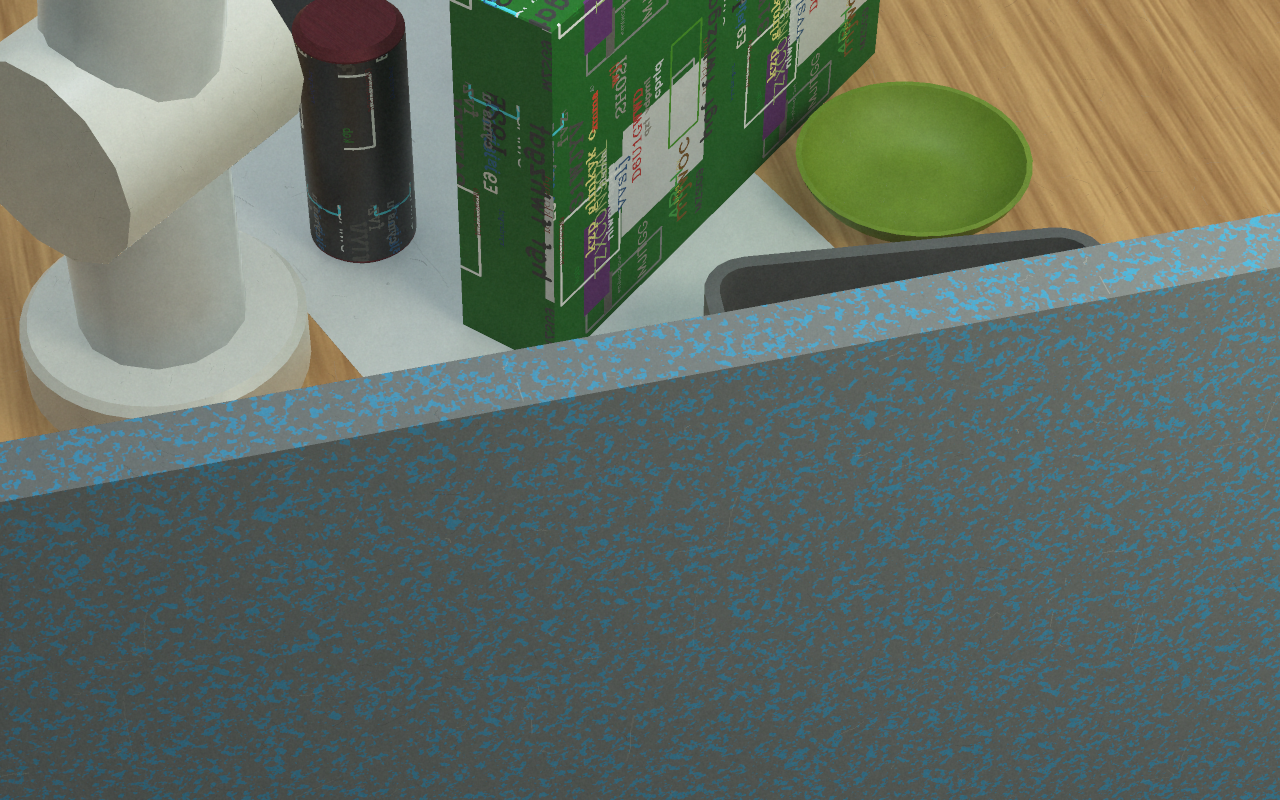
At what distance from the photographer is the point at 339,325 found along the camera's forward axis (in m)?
1.349

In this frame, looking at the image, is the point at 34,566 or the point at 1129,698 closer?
the point at 34,566

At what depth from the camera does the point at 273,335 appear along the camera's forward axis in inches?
50.94

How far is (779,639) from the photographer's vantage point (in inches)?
31.21

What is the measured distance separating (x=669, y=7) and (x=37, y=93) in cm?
29.3

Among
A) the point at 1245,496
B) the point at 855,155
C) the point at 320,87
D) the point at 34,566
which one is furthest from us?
the point at 855,155

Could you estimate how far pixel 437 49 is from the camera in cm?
149.9

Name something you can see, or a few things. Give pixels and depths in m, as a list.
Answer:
- can [356,128]: 1.313 m

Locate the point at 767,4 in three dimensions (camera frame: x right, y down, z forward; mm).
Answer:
(62, -193, 1357)

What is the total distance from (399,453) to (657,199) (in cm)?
66.1

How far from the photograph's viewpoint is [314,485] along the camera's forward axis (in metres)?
0.697

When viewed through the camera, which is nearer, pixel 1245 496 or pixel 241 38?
pixel 1245 496

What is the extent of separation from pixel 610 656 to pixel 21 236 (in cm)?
70.0

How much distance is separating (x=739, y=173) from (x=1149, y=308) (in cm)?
69.2

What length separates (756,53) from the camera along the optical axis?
1.371 meters

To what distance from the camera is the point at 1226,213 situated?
1416 millimetres

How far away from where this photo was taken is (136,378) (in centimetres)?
127.3

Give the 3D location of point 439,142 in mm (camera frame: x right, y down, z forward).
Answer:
(-104, -134, 1445)
